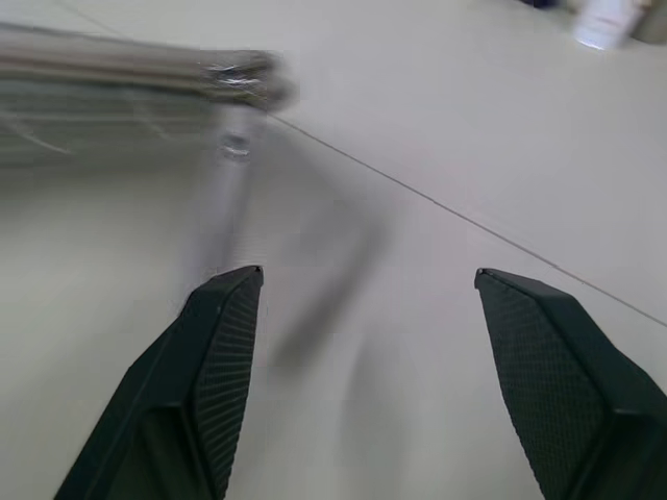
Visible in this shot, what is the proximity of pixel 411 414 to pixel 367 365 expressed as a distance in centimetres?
2.4

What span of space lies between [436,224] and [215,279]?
157 mm

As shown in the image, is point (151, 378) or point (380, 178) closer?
point (151, 378)

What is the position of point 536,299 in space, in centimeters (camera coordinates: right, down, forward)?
(3.8, 0.9, 7.5)

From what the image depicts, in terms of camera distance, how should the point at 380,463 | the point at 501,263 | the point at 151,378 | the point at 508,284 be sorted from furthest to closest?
the point at 501,263, the point at 380,463, the point at 508,284, the point at 151,378

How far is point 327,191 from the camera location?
22.7cm

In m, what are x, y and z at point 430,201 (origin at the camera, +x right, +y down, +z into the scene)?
(0.058, -0.027, 0.232)

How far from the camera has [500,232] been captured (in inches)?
8.70

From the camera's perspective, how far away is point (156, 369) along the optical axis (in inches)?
2.42

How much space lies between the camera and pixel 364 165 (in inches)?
9.77

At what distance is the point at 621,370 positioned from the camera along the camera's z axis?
0.061 meters

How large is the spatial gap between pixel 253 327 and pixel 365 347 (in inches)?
3.14

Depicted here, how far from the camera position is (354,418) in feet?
0.467

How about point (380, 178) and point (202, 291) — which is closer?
point (202, 291)

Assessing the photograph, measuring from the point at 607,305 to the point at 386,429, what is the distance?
133 mm

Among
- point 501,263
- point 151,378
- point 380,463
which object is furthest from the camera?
point 501,263

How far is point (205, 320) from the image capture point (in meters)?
0.069

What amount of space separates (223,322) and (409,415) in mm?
98

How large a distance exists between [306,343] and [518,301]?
0.096 metres

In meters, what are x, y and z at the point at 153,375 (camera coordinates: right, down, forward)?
(-0.026, 0.019, 0.061)

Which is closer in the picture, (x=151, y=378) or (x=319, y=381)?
(x=151, y=378)

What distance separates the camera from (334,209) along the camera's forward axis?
0.715 ft

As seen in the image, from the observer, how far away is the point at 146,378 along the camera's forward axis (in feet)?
0.198
